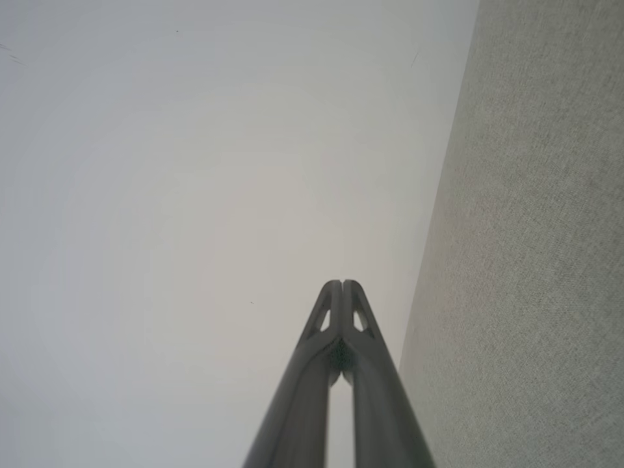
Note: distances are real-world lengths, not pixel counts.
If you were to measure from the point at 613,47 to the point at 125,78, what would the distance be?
1.784ft

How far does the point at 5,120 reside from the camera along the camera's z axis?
49.9 centimetres

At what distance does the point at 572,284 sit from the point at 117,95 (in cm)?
57.5

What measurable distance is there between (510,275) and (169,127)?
0.497 metres

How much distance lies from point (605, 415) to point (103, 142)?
2.044ft

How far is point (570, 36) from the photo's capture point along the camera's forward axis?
0.504ft

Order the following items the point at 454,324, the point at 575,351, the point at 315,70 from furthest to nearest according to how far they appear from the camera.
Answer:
the point at 315,70, the point at 454,324, the point at 575,351

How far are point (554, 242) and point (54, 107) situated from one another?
624 millimetres

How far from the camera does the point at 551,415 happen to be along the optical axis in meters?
0.157

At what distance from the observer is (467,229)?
263 mm

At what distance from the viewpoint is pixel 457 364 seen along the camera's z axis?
27.2cm

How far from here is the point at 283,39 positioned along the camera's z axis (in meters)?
0.472

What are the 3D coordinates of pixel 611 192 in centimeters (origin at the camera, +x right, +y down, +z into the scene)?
(13.1, -1.9, 12.8)

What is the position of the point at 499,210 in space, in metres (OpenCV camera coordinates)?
(0.130, -0.016, 0.213)

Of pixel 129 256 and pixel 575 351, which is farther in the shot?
pixel 129 256

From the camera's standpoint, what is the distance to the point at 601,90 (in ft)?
0.440

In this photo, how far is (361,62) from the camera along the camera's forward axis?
48.1 centimetres

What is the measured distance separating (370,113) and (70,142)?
1.477 feet

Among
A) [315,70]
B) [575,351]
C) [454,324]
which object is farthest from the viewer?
[315,70]

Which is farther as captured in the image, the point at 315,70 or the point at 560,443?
the point at 315,70

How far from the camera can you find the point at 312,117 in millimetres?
505

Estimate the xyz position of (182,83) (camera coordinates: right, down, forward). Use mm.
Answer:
(-183, -214, 489)
